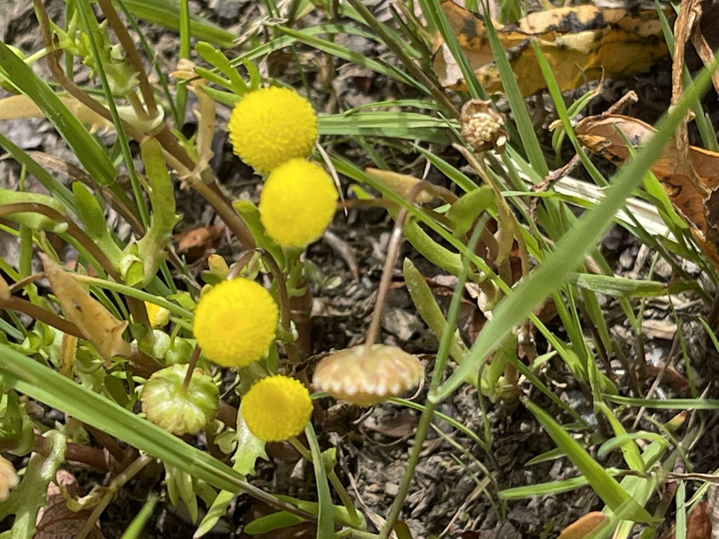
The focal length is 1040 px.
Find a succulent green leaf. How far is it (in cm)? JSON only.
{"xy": [159, 211], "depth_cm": 11.9}
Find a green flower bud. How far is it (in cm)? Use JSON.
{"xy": [180, 400], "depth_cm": 11.5}
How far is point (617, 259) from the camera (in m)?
0.15
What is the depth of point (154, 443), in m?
0.11
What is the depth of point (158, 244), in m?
0.12
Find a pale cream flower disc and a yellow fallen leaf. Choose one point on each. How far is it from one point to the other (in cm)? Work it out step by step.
Pale cream flower disc: pixel (368, 374), depth: about 10.5 cm
Yellow fallen leaf: pixel (86, 313), depth: about 11.2 cm
Offset across the image: about 3.1 cm
Depth offset = 11.2 - 10.5 = 0.7 cm
Total distance = sqrt(offset across the image^2 + depth offset^2) = sqrt(3.1^2 + 0.7^2) = 3.2 cm
